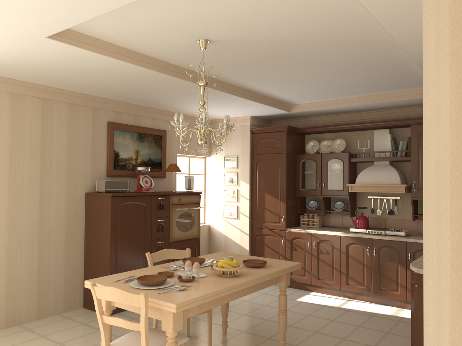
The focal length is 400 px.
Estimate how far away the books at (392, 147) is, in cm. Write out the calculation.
Edge pixels: (391, 134), (392, 156)
Actual size ~ 30.1 cm
Apparent size = sqrt((392 - 391)**2 + (156 - 134)**2) = 22 px
Distance from the camera = focal length * actual size / apparent size = 400 * 30.1 / 22 = 547.3 cm
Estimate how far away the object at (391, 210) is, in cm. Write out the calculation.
Edge pixels: (393, 199), (390, 215)
Actual size ~ 22.0 cm
Apparent size = sqrt((393 - 390)**2 + (215 - 199)**2) = 16 px
Distance from the camera = focal length * actual size / apparent size = 400 * 22.0 / 16 = 550.0 cm
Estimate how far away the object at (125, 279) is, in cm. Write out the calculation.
Edge pixels: (114, 281), (136, 276)
Actual size ~ 16.0 cm
Apparent size = sqrt((136 - 114)**2 + (281 - 276)**2) = 23 px
Distance from the camera = focal length * actual size / apparent size = 400 * 16.0 / 23 = 278.3 cm
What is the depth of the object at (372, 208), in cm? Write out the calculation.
Edge pixels: (372, 197), (372, 213)
Actual size ~ 23.1 cm
Apparent size = 213 - 197 = 16 px
Distance from the camera = focal length * actual size / apparent size = 400 * 23.1 / 16 = 577.5 cm
